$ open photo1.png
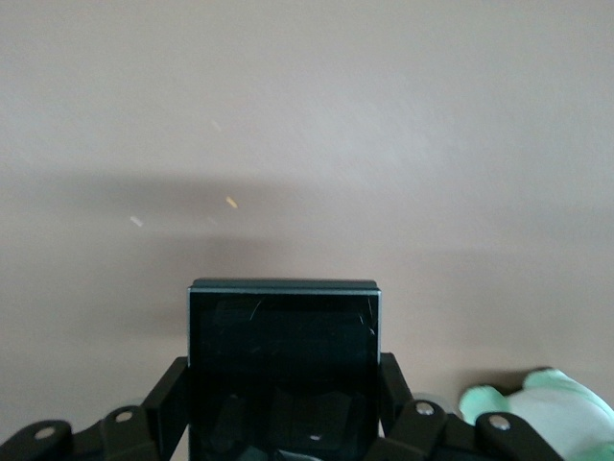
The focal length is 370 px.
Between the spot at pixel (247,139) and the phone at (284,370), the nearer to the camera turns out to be the phone at (284,370).
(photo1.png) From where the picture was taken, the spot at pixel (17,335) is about 32.2 centimetres away.
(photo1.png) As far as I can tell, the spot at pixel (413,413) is 10.8 centimetres from the camera.
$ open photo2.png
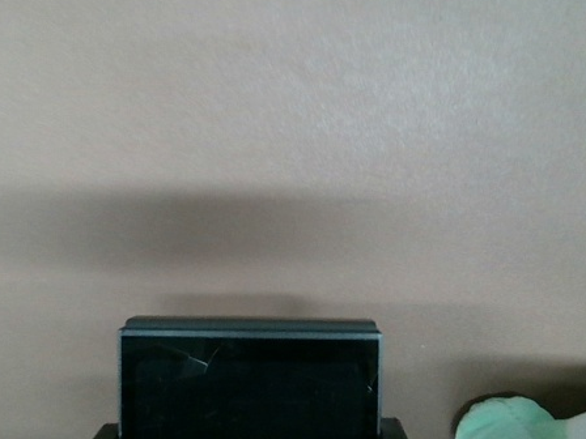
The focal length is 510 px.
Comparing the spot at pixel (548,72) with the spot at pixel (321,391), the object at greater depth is the spot at pixel (548,72).
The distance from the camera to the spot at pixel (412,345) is 19.8 centimetres.
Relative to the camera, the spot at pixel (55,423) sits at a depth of 20.5 centimetres.
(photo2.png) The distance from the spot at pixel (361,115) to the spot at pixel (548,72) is 6.8 centimetres.
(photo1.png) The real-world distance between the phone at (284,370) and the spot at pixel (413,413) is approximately 4.8 centimetres.
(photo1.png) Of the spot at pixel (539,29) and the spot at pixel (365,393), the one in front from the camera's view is the spot at pixel (365,393).
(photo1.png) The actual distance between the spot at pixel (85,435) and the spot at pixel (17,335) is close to 28.8 centimetres.
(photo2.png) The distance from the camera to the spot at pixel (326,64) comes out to 18.8 centimetres.
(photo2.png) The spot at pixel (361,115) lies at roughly 19.0 centimetres from the camera.
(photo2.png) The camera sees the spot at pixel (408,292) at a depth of 19.6 centimetres.
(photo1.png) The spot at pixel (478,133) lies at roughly 30.9 centimetres from the camera.
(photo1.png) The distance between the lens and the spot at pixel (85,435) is 10.7 centimetres.
